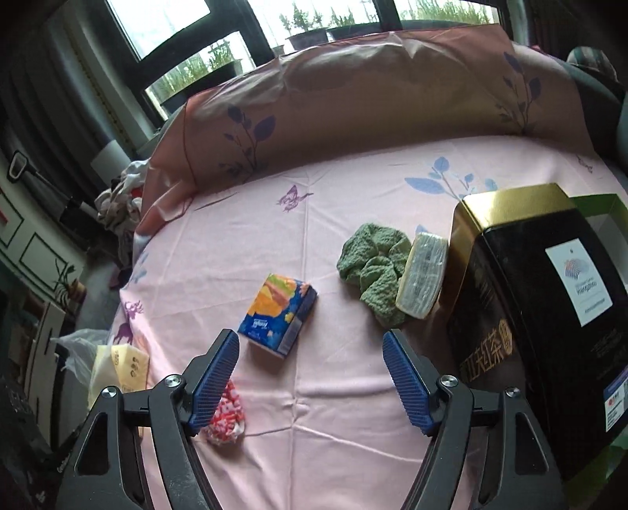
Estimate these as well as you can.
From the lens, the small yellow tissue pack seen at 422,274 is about 140 mm away.
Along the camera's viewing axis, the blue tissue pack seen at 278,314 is 222 mm out.
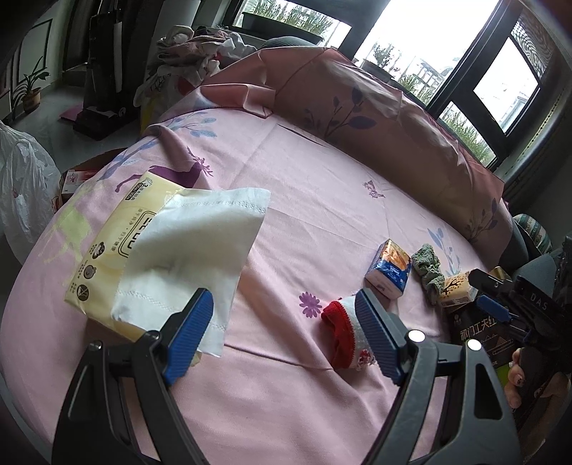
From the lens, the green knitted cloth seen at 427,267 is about 306 mm away.
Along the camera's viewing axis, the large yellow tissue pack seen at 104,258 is 93 mm out.
